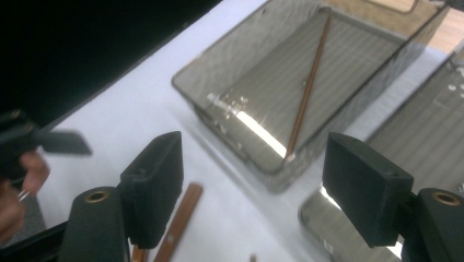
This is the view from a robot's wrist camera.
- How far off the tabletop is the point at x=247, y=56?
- It's 2.5 centimeters up.
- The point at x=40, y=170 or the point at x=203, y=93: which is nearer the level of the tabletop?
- It's the point at x=203, y=93.
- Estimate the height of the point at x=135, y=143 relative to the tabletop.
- It's 0.0 centimeters up.
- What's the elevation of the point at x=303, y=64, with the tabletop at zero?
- It's 0.0 centimeters up.
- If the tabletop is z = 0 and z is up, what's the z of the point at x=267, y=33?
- Its height is 3.5 centimeters.
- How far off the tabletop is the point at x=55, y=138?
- Its height is 12.5 centimeters.
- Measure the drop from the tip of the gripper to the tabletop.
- The drop is 15.4 centimeters.
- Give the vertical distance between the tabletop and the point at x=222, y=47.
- It's 6.4 centimeters up.
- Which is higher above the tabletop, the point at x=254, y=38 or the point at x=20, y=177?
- The point at x=20, y=177 is higher.
